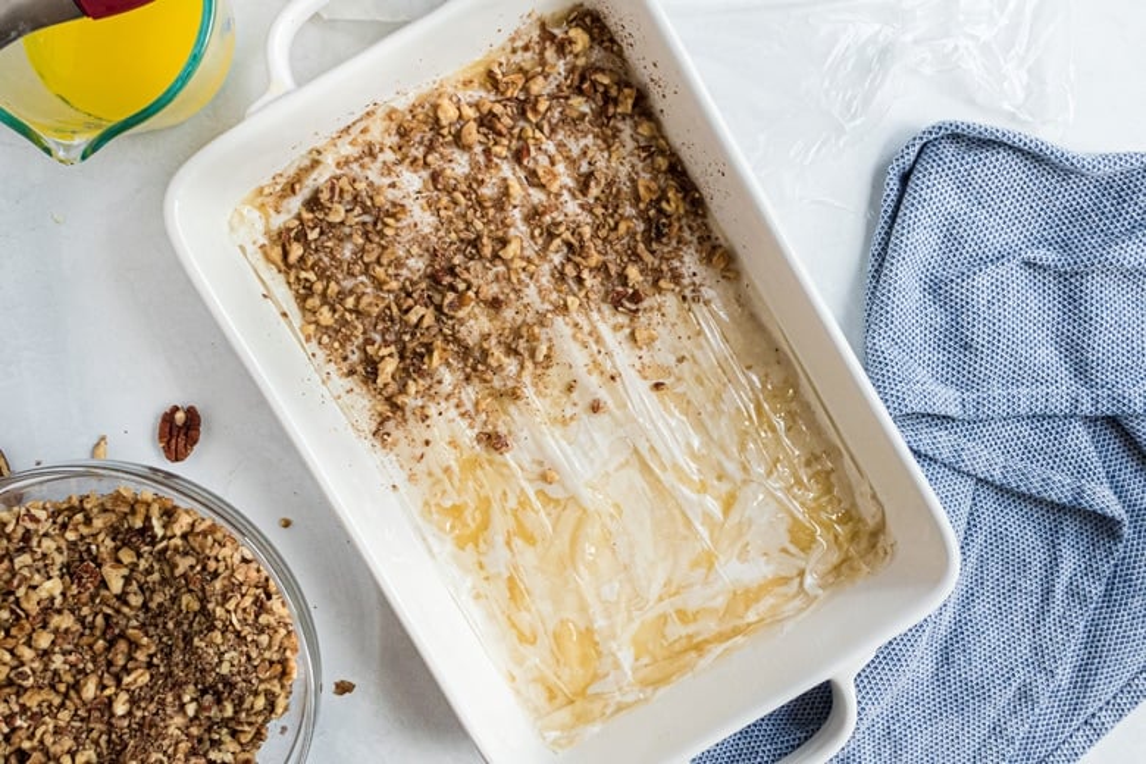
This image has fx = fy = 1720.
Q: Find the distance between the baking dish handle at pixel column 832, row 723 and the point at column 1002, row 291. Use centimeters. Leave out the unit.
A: 23.0
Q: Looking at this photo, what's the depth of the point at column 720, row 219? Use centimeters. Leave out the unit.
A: 82.1
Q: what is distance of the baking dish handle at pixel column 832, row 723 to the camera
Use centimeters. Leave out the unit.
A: 80.6
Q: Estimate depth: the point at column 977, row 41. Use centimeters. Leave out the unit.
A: 87.6
